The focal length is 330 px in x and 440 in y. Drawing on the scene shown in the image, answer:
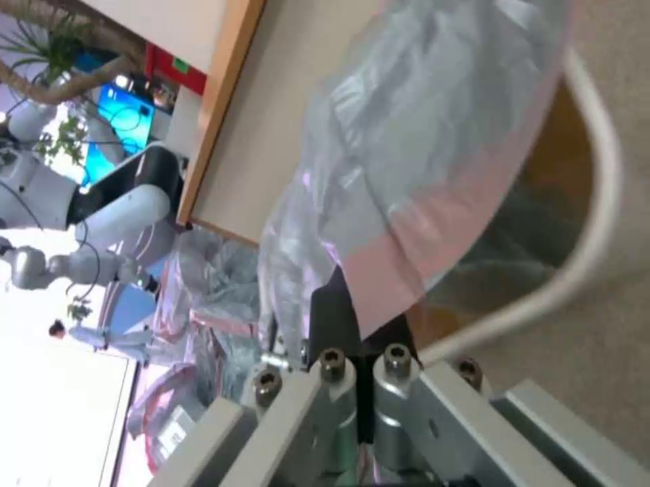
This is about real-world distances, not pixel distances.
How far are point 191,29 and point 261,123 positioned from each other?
395 millimetres

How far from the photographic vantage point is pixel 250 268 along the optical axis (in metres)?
0.98

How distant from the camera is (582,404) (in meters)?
0.40

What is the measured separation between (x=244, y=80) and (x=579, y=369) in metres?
0.48

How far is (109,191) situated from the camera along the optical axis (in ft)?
4.71

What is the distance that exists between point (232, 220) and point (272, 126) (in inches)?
6.52

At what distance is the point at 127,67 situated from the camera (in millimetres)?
1147

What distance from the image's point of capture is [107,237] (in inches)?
53.57

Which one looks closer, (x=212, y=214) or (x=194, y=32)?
(x=212, y=214)

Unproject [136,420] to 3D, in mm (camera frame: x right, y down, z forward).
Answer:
(-565, 393, 969)

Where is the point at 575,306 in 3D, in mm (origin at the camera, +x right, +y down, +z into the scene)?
(324, 60, 424)

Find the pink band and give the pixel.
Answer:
[433, 236]

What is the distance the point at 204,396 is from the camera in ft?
3.39

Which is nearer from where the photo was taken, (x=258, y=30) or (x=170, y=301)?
(x=258, y=30)

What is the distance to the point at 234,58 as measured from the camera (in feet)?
1.13

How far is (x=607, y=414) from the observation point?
376 mm

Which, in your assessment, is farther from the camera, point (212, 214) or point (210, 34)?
point (210, 34)

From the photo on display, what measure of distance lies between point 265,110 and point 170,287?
3.157ft
